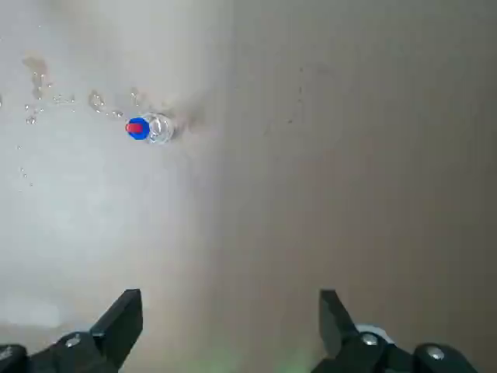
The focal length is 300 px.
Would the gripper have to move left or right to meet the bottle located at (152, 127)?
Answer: Left
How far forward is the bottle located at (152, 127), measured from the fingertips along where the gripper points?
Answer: 38.2 centimeters
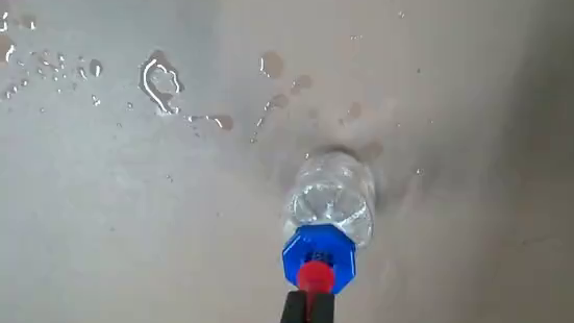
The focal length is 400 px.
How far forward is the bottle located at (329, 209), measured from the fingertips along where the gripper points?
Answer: 7.2 centimeters
